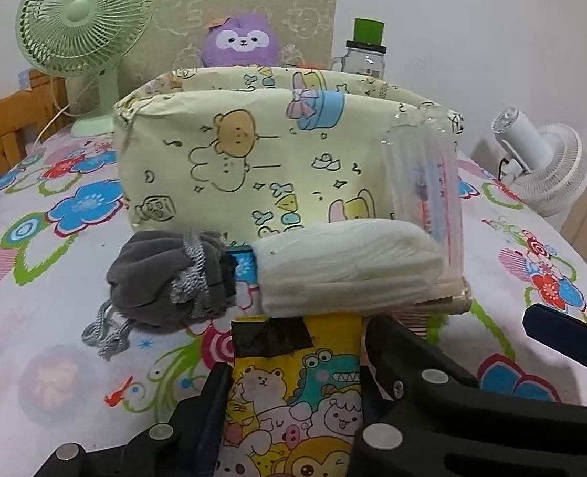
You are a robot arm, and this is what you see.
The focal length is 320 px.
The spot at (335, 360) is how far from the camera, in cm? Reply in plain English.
Along the camera's viewing axis, the spot at (335, 360) is 10.2cm out.
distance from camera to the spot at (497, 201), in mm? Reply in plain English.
The spot at (497, 201) has a depth from the camera of 321mm.
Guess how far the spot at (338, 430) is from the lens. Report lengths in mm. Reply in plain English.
The spot at (338, 430) sits 83mm from the camera.
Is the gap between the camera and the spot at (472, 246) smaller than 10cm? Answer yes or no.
no
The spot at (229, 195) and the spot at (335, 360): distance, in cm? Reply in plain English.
distance from the spot at (229, 195) to the spot at (335, 360) is roughly 10.4cm
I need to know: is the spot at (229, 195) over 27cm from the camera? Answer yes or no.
no
